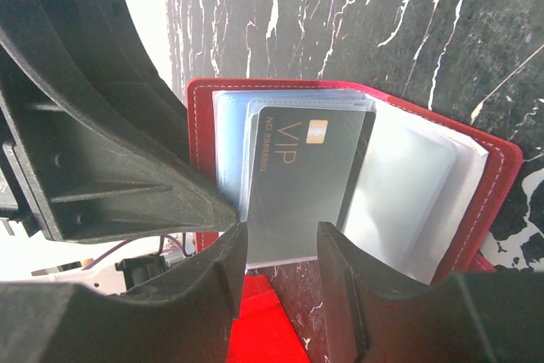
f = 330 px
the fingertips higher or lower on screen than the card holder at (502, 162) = lower
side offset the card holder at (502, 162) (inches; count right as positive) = 2.6
